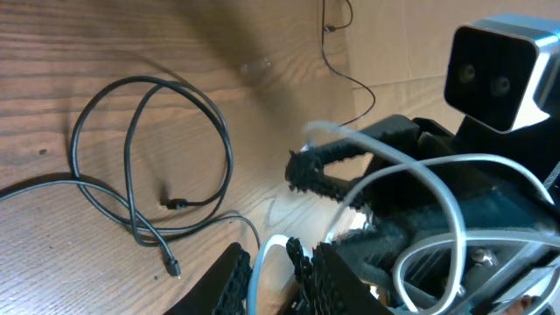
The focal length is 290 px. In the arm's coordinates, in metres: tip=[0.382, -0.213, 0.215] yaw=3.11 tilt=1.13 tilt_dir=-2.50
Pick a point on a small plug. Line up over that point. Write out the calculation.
Small plug: pixel (171, 265)
Spot straight below the gripper: (24, 223)
Gap right in the image ~ 0.128 m
Gap up in the image ~ -0.051 m
Image right, in the arm's axes = (cos(yaw), sin(yaw)) = (cos(3.11), sin(3.11)) = (-1.000, 0.032)
Image up, in the arm's axes = (-sin(yaw), cos(yaw)) = (-0.032, -1.000)
Move = gap right * image right + gap up * image up = 0.128 * (-1.000, 0.032) + (-0.051) * (-0.032, -1.000) = (-0.126, 0.055) m
Goal = tip + move = (0.382, -0.213) + (-0.126, 0.055) = (0.256, -0.158) m
Distance to move = sqrt((-0.126)**2 + 0.055**2) = 0.137 m
Lined up before moving (within 0.02 m)? 0.137 >= 0.02, so no
